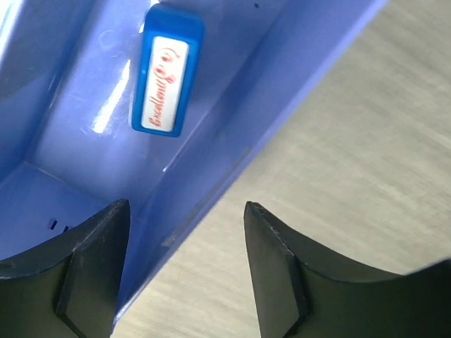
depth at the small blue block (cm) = 12.5
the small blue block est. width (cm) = 2.2
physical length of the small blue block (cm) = 5.2
